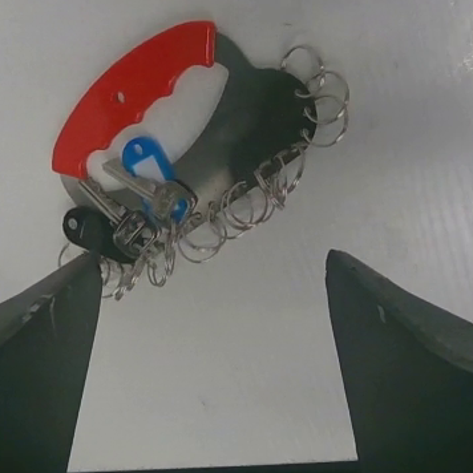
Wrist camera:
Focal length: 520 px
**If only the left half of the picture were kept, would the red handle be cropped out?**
no

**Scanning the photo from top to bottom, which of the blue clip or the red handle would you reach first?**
the red handle

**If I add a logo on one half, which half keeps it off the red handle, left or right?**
right

